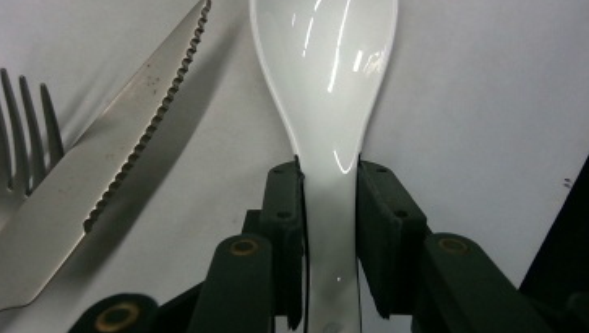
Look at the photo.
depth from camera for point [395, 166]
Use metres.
About 0.112m.

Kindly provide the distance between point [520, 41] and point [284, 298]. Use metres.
The distance is about 0.111m.

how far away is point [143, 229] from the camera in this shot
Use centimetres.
Looks like 11.0cm.

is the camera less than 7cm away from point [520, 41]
no

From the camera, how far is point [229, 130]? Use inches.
Point [229, 130] sits about 4.4in away.

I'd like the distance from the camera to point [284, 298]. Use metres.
Roughly 0.073m from the viewpoint.

